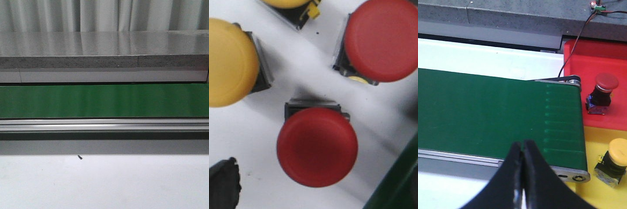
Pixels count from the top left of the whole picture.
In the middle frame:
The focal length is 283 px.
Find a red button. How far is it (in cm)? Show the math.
Location: (317, 146)
Endpoints: (277, 147), (358, 147)
Apparent size = 358 − 277 = 81 px
True size ≈ 3.8 cm
Distance = focal length × true size ÷ apparent size = 283 × 3.8 ÷ 81 = 13.3 cm
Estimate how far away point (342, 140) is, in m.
0.13
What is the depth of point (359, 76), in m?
0.16
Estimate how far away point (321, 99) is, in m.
0.20
